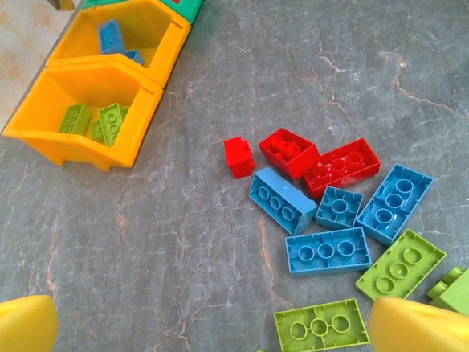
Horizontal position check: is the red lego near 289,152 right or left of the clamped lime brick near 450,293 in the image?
left

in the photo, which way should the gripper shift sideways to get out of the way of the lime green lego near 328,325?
left

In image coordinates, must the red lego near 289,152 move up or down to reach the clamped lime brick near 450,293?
down

